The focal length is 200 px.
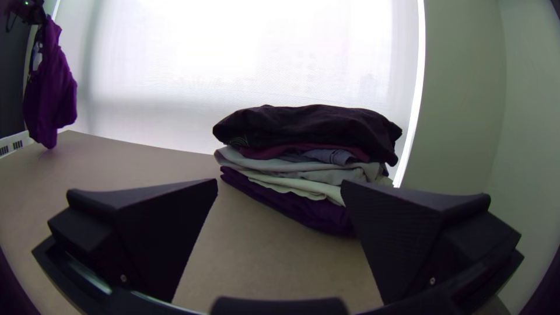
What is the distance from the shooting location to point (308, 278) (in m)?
0.192

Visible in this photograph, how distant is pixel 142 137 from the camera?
2.033 feet

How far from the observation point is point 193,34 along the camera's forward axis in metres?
0.552

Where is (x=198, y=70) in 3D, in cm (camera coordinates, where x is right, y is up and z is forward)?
(-26.5, 20.4, 58.4)

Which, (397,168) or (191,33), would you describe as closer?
(191,33)

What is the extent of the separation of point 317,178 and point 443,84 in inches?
27.72

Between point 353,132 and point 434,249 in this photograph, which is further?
point 353,132

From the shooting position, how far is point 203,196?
88 millimetres

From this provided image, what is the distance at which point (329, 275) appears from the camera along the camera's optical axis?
19.7cm

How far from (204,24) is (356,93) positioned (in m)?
0.553

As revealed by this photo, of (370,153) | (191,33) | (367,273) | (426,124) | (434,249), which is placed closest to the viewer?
(434,249)

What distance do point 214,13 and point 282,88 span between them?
1.123 feet

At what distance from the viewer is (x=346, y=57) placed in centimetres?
60.1

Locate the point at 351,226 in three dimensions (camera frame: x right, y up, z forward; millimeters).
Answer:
(95, -124, 237)

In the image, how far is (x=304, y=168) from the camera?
11.54 inches

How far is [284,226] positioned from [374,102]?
543mm

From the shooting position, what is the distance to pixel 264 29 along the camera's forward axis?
0.565m
